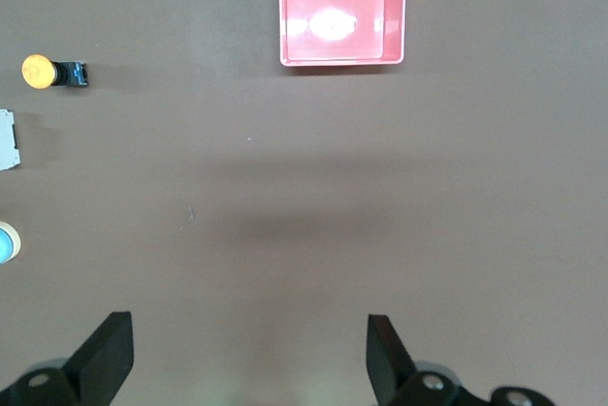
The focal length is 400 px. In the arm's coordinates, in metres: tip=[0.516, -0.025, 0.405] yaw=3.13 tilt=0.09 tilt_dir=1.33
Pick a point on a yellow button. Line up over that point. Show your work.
Yellow button: pixel (40, 73)
Going straight down, the gripper lands at: (276, 161)
Error right in the image ~ -0.274 m
Error up in the image ~ 0.120 m
Image right, in the arm's axes = (cos(yaw), sin(yaw)) = (cos(3.13), sin(3.13)) = (-1.000, 0.012)
Image up, in the arm's axes = (-sin(yaw), cos(yaw)) = (-0.012, -1.000)
Move = error right * image right + error up * image up = -0.274 * (-1.000, 0.012) + 0.120 * (-0.012, -1.000) = (0.273, -0.123) m
Goal = tip + move = (0.516, -0.025) + (0.273, -0.123) = (0.789, -0.148) m
Length of the move = sqrt(0.273**2 + (-0.123)**2) = 0.299 m
Lined up before the move (within 0.02 m)? 0.299 >= 0.02, so no
